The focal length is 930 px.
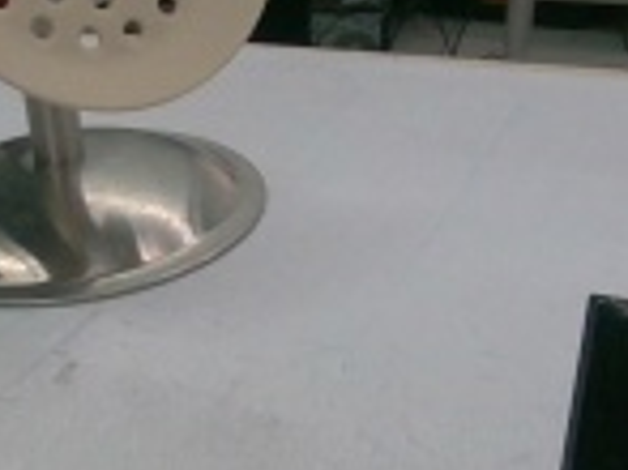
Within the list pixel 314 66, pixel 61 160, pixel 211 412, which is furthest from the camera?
pixel 314 66

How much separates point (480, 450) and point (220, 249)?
0.383ft

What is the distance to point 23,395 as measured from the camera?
234 millimetres

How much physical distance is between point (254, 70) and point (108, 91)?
216 mm

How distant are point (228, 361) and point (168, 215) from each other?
80mm

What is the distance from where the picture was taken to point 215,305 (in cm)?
27.5

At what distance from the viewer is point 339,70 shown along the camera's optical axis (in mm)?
474

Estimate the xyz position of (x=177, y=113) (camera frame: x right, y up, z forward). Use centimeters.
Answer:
(-6.3, 5.5, 42.5)

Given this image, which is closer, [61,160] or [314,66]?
[61,160]

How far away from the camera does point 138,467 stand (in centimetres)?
20.9

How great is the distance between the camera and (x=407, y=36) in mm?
2734

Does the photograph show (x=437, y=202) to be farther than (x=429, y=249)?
Yes

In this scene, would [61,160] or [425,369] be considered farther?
[61,160]

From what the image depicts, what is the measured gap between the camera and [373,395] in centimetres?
23.7

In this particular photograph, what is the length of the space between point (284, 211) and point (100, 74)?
89mm

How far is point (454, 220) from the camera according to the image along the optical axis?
1.068 feet

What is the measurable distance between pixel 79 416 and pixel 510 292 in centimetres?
12.9

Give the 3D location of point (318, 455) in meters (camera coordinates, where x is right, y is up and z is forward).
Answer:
(0.001, -0.051, 0.216)

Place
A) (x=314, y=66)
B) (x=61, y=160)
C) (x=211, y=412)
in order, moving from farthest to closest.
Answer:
(x=314, y=66) → (x=61, y=160) → (x=211, y=412)

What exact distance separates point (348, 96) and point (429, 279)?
0.171 metres

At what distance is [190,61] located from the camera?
0.906ft

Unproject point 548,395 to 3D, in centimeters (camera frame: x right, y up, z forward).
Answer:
(5.5, -3.9, 23.9)

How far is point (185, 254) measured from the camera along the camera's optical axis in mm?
296
